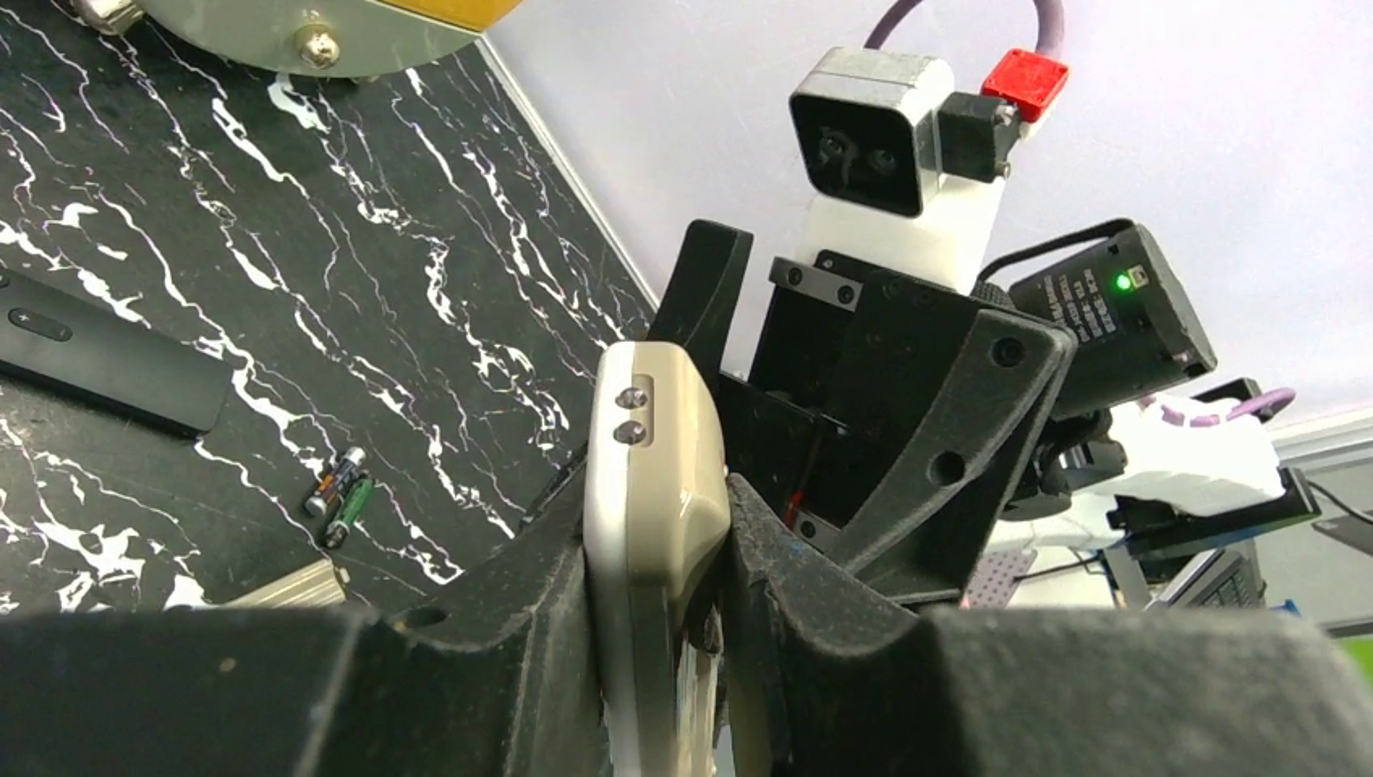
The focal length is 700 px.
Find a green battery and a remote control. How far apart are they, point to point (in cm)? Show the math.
Green battery: pixel (335, 533), depth ≈ 35.6 cm
Remote control: pixel (73, 348), depth ≈ 28.3 cm
Gap across the image ≈ 11.6 cm
Depth gap = 35.6 - 28.3 = 7.3 cm
Distance = √(gap across the image² + depth gap²) = √(11.6² + 7.3²) = 13.7 cm
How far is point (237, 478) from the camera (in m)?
0.33
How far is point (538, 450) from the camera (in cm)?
51.5
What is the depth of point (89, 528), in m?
0.28
